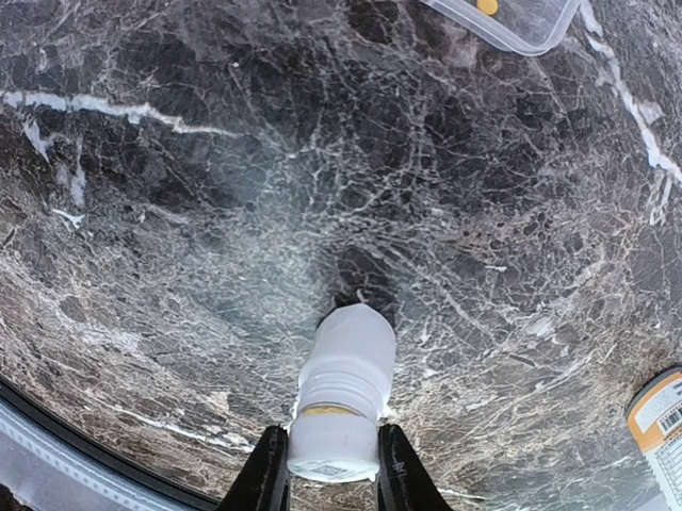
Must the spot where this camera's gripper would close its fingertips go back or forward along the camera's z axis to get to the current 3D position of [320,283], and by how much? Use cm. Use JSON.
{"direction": "forward", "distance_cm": 3.5}

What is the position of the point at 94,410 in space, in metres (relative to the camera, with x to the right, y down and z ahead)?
(-0.151, 0.098, 0.186)

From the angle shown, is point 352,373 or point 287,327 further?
point 287,327

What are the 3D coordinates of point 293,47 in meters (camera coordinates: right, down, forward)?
(-0.011, -0.060, 0.092)

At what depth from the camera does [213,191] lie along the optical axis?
0.376ft

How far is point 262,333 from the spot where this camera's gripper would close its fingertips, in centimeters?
5.9

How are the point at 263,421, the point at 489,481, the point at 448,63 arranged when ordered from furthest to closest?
the point at 489,481 > the point at 263,421 > the point at 448,63

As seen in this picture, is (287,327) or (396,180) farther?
(287,327)

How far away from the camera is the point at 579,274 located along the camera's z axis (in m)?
0.121

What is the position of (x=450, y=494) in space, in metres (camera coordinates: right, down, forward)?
(0.082, 0.164, 0.206)

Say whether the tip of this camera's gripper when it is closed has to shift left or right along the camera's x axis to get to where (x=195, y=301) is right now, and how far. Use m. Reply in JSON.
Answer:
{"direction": "left", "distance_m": 0.054}

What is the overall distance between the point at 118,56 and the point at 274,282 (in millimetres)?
96

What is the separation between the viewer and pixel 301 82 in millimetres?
97

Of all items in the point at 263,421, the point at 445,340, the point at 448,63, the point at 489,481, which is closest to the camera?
the point at 448,63

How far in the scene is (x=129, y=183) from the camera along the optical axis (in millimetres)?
114

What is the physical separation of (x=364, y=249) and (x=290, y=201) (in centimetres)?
2.9

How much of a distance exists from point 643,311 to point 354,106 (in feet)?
0.522

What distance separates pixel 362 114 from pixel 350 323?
68mm

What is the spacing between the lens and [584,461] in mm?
191

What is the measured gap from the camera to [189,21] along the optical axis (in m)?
0.088

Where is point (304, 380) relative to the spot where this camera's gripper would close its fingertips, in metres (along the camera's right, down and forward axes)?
(-0.009, -0.014, 0.014)

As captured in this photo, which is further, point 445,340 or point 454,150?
point 445,340

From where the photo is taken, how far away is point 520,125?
0.098 metres

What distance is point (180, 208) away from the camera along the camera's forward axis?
0.118m

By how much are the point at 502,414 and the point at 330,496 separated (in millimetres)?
128

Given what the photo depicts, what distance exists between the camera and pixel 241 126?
0.104 m

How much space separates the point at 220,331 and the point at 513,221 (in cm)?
11.9
